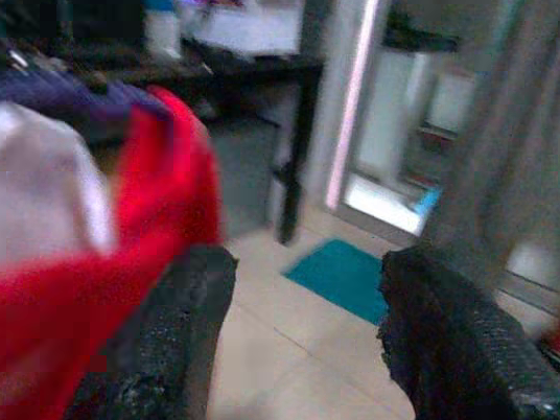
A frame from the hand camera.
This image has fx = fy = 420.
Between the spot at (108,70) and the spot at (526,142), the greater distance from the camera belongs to the spot at (526,142).
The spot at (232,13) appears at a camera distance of 41.3 inches.
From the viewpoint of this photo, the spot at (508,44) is 44.6 inches away.
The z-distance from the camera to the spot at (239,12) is 40.7 inches.
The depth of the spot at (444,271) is 3.3 inches.
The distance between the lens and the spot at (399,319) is 3.5 inches.
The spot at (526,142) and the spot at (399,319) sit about 48.6 inches from each other.
